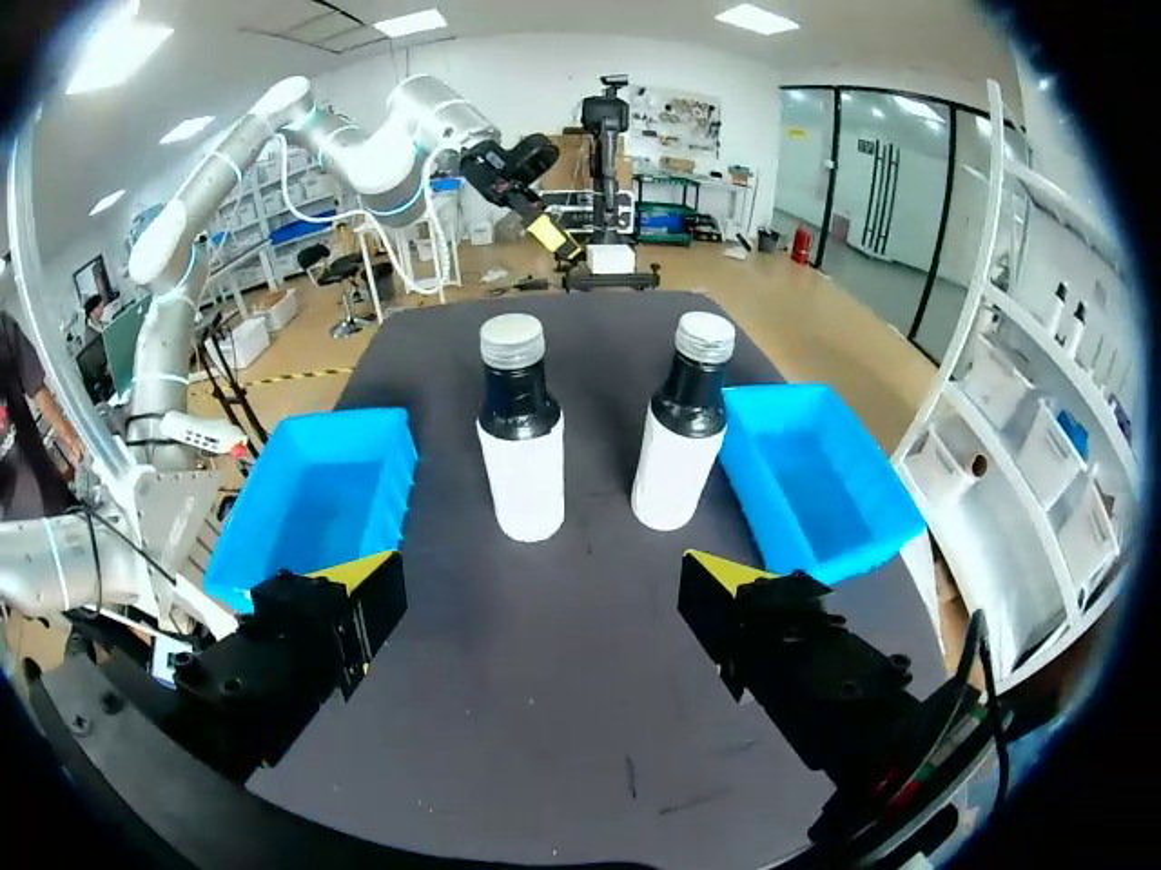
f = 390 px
How far should the jaws open to grab the cap near <510, 336> (m)? A rough figure will do. Just the number.
0.04
Is it the bottle near <686, 412> or the cap near <510, 336> that's closer to the camera?
cap
I need the actual distance from the cap near <510, 336> to the bottle near <686, 412>, not the on-screen one. In m, please. A rough figure will do. Just the number.
0.13
